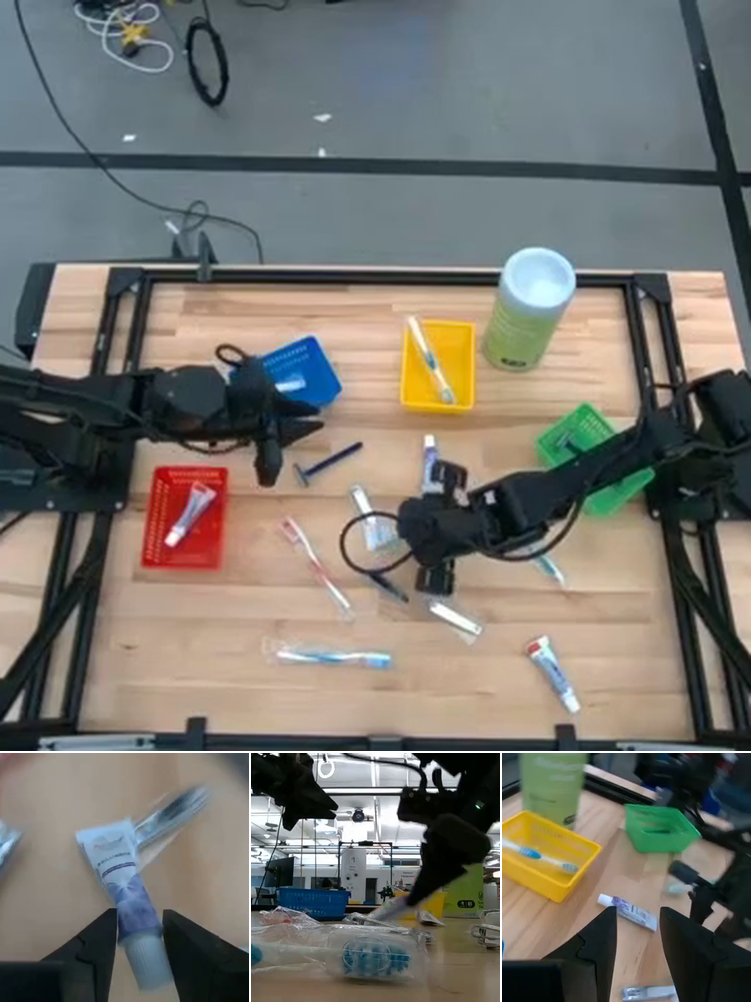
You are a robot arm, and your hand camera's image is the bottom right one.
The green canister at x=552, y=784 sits 33.9 centimetres from the gripper's fingertips.
